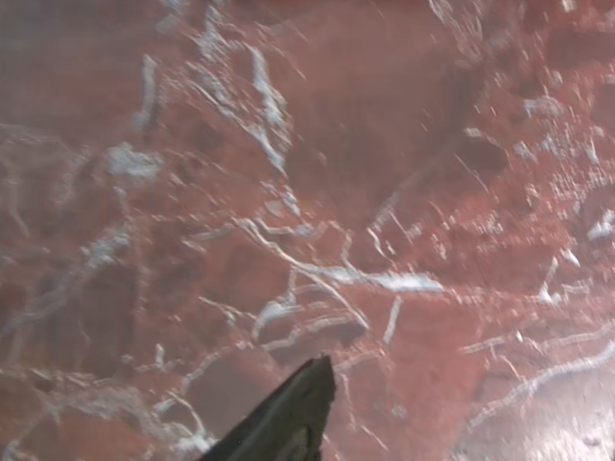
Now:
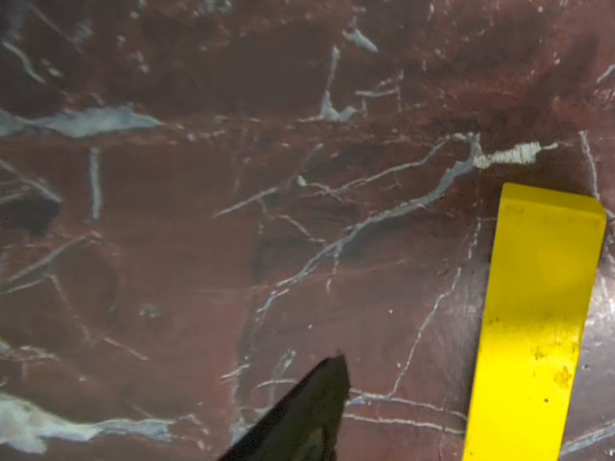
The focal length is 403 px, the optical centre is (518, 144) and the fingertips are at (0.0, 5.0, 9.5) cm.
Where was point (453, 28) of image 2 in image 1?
out of view
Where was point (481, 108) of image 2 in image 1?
out of view
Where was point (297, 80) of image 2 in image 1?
[529, 274]
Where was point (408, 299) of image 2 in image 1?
[575, 430]
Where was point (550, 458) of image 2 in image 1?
out of view
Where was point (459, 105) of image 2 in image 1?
out of view
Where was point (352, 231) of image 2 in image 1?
[544, 374]
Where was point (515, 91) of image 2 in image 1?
out of view
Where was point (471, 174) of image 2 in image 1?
out of view
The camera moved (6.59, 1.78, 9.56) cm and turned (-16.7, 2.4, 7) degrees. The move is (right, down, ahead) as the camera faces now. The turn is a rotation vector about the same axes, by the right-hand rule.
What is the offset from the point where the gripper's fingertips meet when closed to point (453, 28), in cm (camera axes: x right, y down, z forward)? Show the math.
In image 1: out of view, so can't triangulate
Depth by eye ≈ 11.5 cm
Right of the camera ≈ -1.8 cm
Down from the camera ≈ -3.1 cm
Offset = (right, down, depth) - fingertips = (-1.8, -3.1, 11.5) - (0.0, 5.0, 9.5) = (-1.8, -8.1, 2.0) cm
Is that point where the fingertips would close? no
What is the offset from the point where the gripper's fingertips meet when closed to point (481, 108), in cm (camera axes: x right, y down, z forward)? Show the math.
In image 1: out of view, so can't triangulate
Depth by eye ≈ 11.9 cm
Right of the camera = (x - centre x) * depth / focal length = (481 - 518) * 11.9 / 403 = -1.1 cm
Down from the camera = (y - centre y) * depth / focal length = (108 - 144) * 11.9 / 403 = -1.1 cm
Offset = (right, down, depth) - fingertips = (-1.1, -1.1, 11.9) - (0.0, 5.0, 9.5) = (-1.1, -6.1, 2.4) cm
Is that point where the fingertips would close? no
